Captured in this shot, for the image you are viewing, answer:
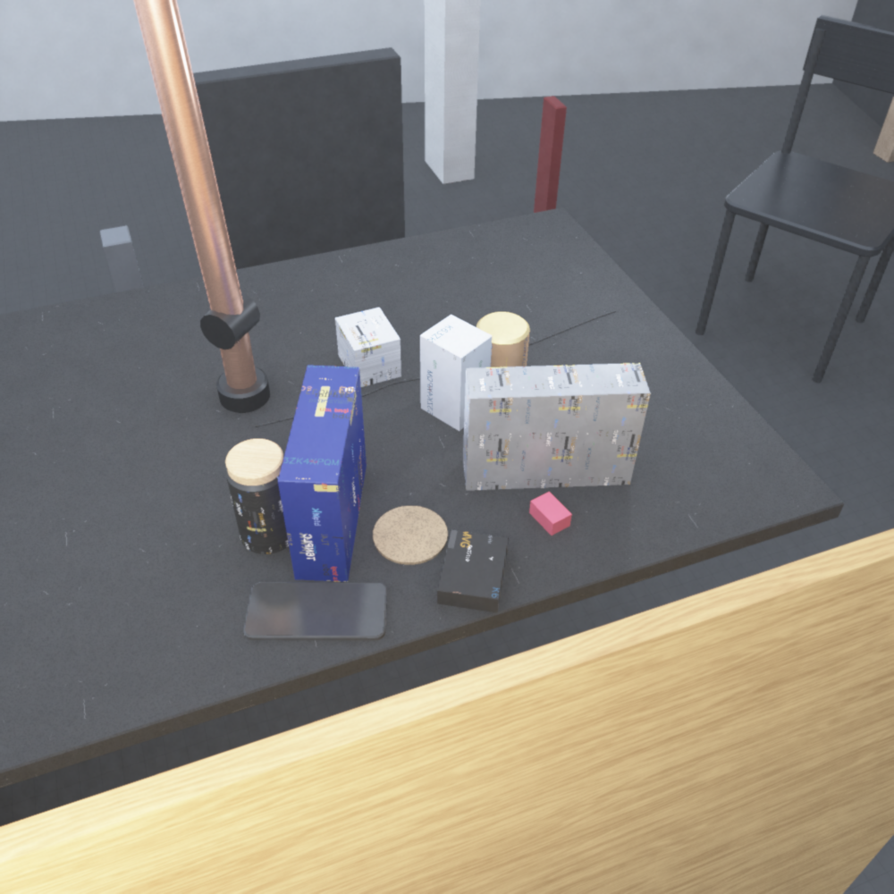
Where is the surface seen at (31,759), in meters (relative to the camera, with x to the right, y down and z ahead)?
(-0.415, 0.313, 0.894)

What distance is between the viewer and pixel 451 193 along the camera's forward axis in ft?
11.339

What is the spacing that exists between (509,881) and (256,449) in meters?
0.524

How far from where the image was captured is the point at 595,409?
1.080 m

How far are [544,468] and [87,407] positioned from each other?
0.657m

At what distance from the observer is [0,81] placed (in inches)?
147.87

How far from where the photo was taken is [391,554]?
1.083m

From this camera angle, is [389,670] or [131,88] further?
[131,88]

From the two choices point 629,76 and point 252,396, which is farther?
point 629,76

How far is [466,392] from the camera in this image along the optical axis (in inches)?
43.60

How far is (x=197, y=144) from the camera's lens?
39.95 inches

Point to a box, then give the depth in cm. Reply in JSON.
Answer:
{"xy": [369, 346], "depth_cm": 126.9}

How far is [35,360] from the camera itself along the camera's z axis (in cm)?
134.9

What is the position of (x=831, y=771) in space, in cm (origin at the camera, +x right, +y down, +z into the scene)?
(39.9, 33.6, 92.7)

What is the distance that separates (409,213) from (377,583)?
252.1cm

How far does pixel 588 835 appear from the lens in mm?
781

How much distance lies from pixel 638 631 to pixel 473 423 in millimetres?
534

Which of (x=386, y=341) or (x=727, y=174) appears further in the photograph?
(x=727, y=174)
